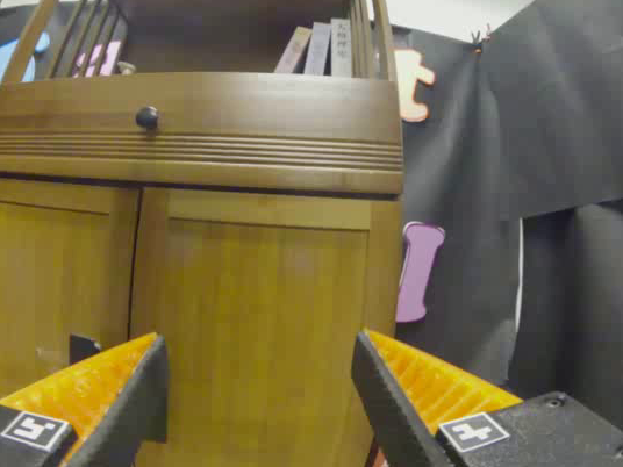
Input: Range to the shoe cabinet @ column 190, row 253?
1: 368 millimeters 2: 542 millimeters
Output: 1
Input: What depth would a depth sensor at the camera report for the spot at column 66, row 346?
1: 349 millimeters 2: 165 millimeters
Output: 1
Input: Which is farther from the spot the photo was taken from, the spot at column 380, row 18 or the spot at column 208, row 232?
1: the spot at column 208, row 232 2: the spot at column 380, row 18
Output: 2
